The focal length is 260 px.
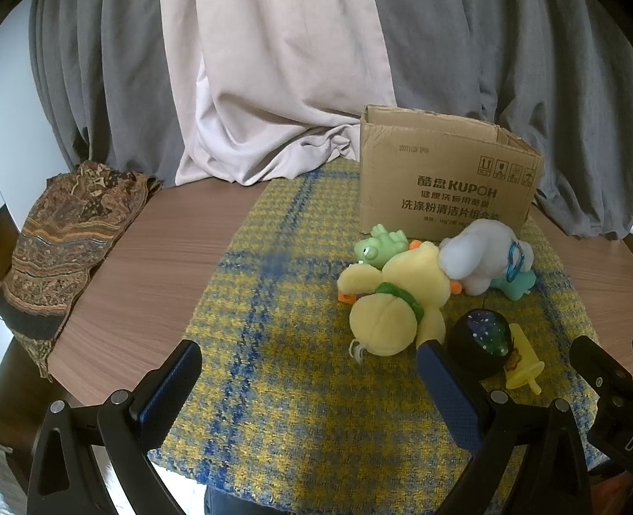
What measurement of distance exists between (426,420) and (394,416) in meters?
0.028

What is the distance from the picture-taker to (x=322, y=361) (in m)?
0.224

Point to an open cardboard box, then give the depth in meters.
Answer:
(444, 182), 0.272 meters

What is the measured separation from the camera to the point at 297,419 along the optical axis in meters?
0.184

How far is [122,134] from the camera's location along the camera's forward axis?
0.512 m

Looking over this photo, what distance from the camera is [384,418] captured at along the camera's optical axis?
7.02 inches

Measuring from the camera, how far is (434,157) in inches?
10.06

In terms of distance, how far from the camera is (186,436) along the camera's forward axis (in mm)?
169

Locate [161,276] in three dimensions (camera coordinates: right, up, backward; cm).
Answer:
(-22.6, -2.6, -33.4)

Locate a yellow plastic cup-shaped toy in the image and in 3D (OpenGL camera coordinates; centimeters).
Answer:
[522,362], at (18.0, -8.8, -16.1)

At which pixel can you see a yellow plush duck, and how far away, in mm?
(397, 301), 208 mm

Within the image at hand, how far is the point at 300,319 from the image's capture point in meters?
0.261

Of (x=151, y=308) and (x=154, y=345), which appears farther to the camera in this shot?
(x=151, y=308)

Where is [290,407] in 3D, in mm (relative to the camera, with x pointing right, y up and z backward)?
(-21, -125, -192)

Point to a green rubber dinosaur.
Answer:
(379, 244)

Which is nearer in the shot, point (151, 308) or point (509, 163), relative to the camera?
point (509, 163)

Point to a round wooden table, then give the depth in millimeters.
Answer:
[154,250], 384 millimeters

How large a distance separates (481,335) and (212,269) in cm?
32.0

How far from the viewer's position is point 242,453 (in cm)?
16.1

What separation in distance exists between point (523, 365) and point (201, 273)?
0.383 metres

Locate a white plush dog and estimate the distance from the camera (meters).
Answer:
(483, 254), 0.207 meters

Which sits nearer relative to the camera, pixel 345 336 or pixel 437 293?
pixel 437 293

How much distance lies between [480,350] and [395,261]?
4.47 inches
